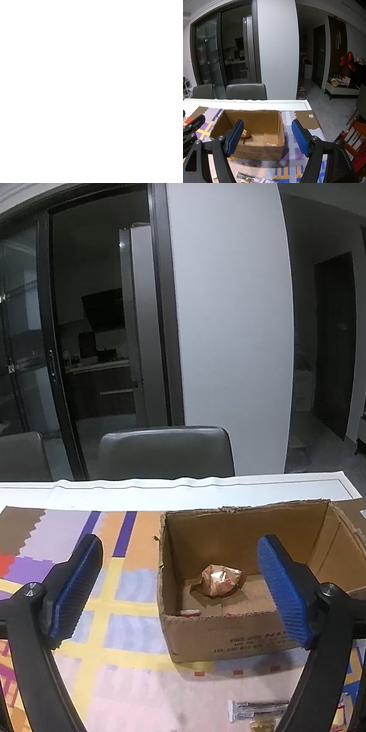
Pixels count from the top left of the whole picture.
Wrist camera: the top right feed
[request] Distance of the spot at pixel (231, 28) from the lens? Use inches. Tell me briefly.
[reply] 98.7 inches or so.
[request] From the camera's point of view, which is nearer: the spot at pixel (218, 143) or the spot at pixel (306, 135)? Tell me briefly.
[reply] The spot at pixel (218, 143), by the look of it.
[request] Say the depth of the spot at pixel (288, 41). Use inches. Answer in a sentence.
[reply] It's about 43.6 inches away.
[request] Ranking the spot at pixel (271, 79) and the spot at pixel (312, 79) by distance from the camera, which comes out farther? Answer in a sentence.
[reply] The spot at pixel (312, 79) is the farther one.
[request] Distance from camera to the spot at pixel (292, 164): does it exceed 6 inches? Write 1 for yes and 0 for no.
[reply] 1
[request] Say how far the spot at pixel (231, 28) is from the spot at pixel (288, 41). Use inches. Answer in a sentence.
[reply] The distance is about 119.6 inches.
